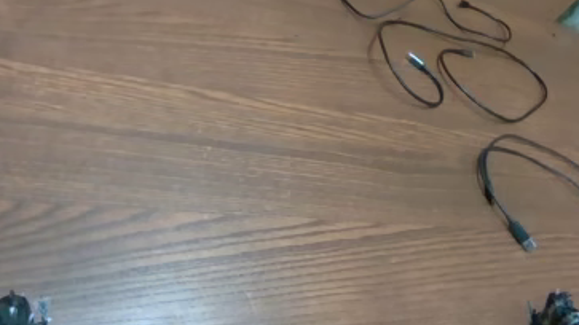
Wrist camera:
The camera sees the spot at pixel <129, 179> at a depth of 0.494m.
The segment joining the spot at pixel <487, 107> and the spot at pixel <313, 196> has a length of 0.398m.
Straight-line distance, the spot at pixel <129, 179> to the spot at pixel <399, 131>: 0.366m.
